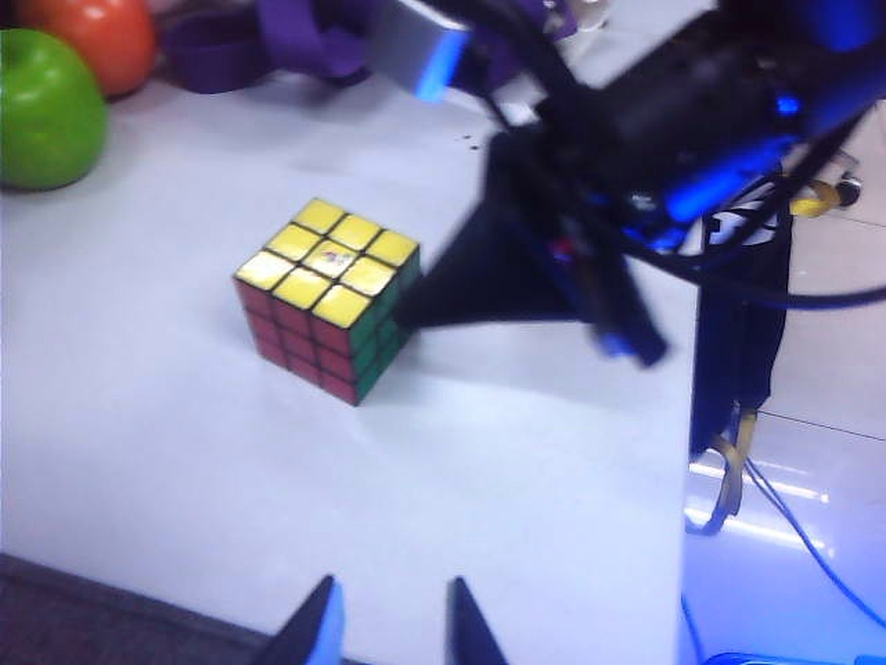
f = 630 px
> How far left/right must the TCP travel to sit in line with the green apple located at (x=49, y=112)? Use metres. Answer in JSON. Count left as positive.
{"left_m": 0.202}
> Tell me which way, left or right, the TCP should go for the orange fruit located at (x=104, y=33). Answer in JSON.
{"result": "left"}
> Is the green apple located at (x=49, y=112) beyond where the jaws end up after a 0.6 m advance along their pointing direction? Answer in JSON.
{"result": false}
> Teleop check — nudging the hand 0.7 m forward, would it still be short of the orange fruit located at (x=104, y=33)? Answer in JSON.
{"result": false}
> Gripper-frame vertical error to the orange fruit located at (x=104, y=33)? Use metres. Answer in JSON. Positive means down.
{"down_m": -0.055}
